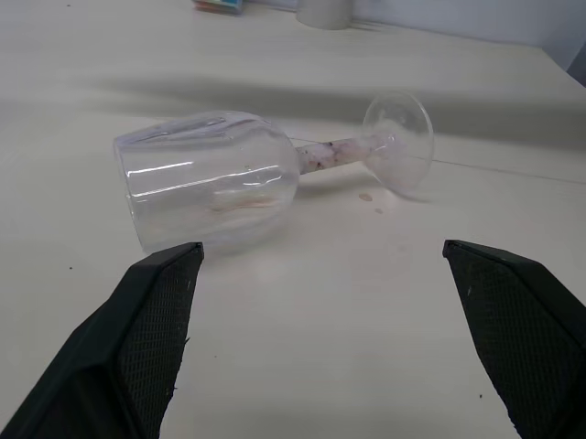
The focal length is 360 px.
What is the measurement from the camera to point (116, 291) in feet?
0.230

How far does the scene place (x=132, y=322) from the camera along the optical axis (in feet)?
0.205

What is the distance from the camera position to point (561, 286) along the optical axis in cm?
7.0

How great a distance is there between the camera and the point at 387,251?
0.236 m

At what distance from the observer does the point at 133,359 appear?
0.203ft

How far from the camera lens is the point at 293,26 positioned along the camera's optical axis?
57.4cm

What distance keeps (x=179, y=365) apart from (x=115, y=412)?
0.077ft

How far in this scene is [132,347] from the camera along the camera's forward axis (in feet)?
0.203

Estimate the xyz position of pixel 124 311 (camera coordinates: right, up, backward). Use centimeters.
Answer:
(-3.0, -1.7, -6.5)

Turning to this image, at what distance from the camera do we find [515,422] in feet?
0.240

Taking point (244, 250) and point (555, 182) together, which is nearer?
point (244, 250)

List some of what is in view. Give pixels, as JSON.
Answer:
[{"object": "wine glass", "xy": [220, 178]}]

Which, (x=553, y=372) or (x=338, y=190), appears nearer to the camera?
(x=553, y=372)

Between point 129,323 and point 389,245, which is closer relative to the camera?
point 129,323

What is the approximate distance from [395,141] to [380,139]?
0.012 meters

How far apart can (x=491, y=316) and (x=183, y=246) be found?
0.256ft

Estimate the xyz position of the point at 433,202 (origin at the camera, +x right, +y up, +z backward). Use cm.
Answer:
(11.2, 1.3, -27.9)
